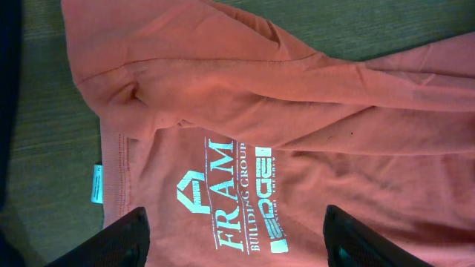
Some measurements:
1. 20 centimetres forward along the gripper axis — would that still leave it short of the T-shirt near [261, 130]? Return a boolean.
false
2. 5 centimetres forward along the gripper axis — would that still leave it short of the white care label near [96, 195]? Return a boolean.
true
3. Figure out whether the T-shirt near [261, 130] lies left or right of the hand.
right
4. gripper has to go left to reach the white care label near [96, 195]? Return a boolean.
true
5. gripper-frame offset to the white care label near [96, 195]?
left by 12.6 centimetres; down by 7.1 centimetres; forward by 9.7 centimetres
